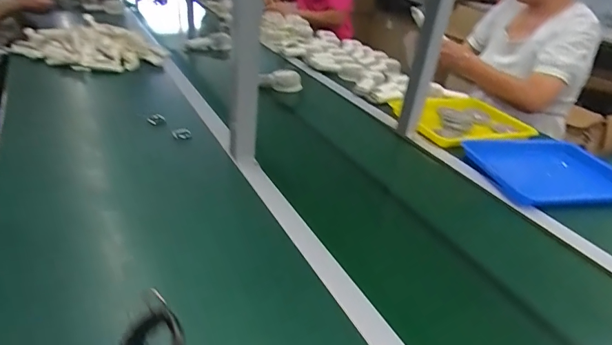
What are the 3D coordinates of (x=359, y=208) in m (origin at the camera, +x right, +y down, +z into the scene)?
(0.141, 0.096, 1.093)

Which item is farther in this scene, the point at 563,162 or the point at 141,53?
the point at 141,53

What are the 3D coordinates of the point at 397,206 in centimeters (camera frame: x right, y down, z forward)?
(23.6, 8.8, 106.7)

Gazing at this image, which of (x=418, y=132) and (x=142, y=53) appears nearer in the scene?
(x=418, y=132)

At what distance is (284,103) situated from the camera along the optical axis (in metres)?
1.258

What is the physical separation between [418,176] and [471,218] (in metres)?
0.176

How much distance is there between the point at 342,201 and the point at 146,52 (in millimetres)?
754

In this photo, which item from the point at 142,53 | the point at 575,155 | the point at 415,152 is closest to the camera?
the point at 415,152

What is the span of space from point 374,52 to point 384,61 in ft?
0.539

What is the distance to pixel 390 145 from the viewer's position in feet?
3.335

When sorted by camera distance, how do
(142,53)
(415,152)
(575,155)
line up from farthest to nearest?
(142,53), (575,155), (415,152)

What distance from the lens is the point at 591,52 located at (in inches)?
49.33

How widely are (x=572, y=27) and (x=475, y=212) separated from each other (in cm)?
68.2

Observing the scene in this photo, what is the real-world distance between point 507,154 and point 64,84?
3.980 feet

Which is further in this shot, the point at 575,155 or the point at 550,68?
the point at 550,68

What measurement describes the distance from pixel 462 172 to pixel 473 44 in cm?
87.9

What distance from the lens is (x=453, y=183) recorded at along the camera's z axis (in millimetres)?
1007

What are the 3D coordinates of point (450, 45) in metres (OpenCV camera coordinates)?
(0.472, -0.416, 1.353)

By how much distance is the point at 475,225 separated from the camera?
105.8 cm

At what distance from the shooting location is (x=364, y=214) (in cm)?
109.4

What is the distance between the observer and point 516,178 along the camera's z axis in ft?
3.595

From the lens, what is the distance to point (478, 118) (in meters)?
1.176

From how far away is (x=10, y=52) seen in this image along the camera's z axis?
110.5 centimetres
